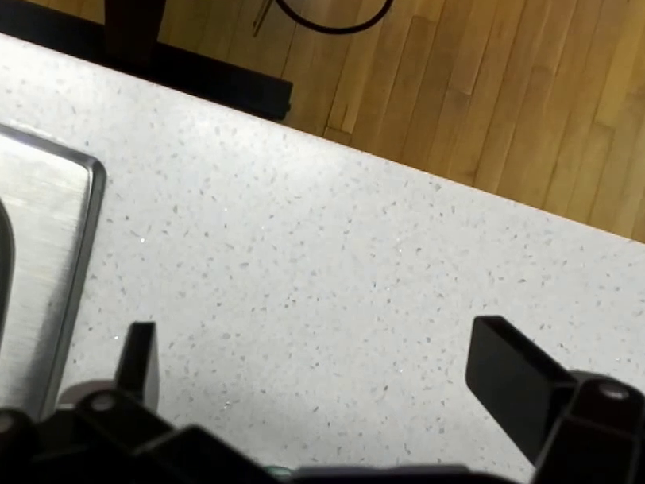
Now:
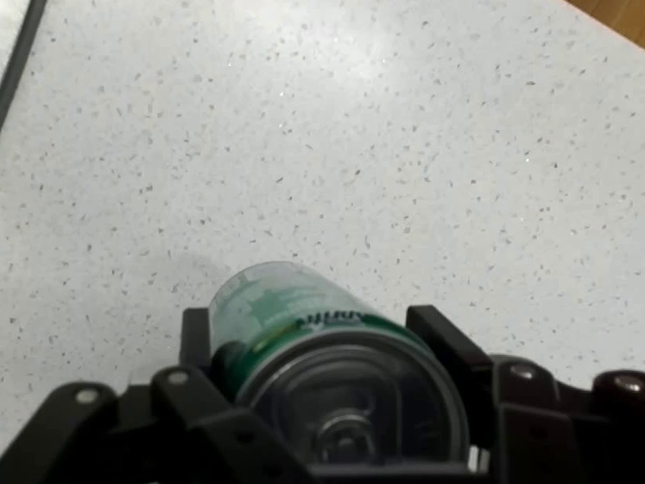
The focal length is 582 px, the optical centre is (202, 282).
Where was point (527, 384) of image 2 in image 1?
on the gripper
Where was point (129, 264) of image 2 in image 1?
out of view
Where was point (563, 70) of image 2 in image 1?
[528, 266]
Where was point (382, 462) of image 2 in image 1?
moved
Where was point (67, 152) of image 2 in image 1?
hidden
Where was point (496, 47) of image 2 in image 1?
[465, 259]
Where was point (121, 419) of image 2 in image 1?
on the gripper
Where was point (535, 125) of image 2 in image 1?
[515, 317]
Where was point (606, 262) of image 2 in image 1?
hidden
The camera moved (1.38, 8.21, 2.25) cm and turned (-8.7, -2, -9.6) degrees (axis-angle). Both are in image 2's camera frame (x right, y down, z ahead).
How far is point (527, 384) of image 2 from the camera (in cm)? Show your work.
In image 1: it moves with the camera, so can't triangulate
Estimated depth: about 12.1 cm
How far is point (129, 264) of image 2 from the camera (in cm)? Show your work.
In image 1: out of view, so can't triangulate
Estimated depth: about 29.4 cm
